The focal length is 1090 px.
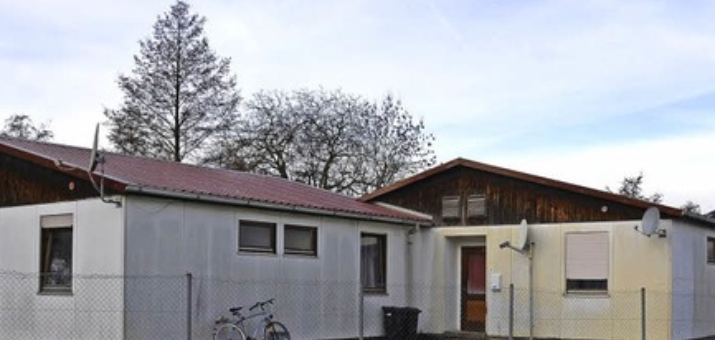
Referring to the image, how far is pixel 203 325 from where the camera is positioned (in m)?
18.5

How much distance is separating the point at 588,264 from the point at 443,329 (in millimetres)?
3706

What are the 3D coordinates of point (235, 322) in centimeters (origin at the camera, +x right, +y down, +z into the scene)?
(-206, 258, 1863)

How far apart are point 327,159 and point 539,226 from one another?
78.8 feet

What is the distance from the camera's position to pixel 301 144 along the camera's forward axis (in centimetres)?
4570

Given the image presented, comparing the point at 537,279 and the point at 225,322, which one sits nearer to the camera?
the point at 225,322

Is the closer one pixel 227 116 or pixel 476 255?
pixel 476 255

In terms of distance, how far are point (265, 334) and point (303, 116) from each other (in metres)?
27.8

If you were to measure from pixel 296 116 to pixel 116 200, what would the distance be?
29062 millimetres

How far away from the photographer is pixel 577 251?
21.5 metres

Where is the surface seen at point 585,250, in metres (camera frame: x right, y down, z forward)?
(4.52, 1.59, 21.43)

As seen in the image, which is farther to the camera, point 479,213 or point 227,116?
point 227,116

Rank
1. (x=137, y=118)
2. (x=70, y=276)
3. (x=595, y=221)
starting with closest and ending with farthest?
(x=70, y=276)
(x=595, y=221)
(x=137, y=118)

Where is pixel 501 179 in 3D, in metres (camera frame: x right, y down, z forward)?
(3.00, 0.19, 22.66)

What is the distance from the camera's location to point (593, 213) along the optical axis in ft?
70.1

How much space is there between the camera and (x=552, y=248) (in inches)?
861

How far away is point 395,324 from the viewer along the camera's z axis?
22.3 meters

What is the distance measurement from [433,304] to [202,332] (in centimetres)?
653

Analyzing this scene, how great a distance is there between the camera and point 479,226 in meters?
22.9

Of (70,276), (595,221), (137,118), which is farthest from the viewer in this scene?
(137,118)

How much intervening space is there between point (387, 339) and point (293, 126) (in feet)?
79.9

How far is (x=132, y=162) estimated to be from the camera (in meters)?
20.9

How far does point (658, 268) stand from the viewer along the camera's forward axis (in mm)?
20499
